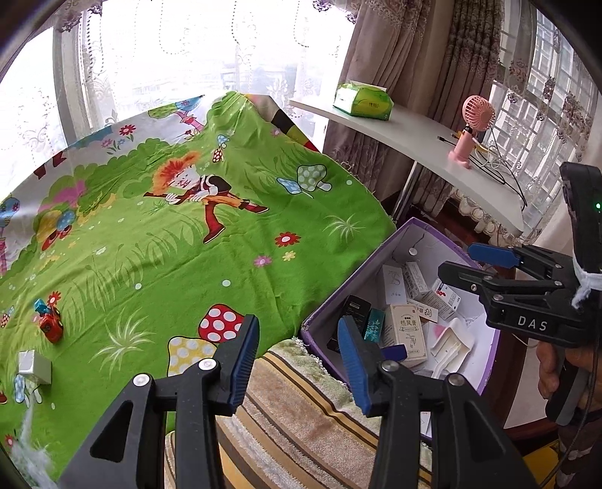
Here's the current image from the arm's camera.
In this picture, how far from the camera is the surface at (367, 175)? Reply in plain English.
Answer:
I'd say 113.2 cm.
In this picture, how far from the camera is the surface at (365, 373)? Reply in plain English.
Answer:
I'd say 7.6 cm.
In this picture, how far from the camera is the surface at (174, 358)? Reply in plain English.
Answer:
I'd say 20.3 cm.
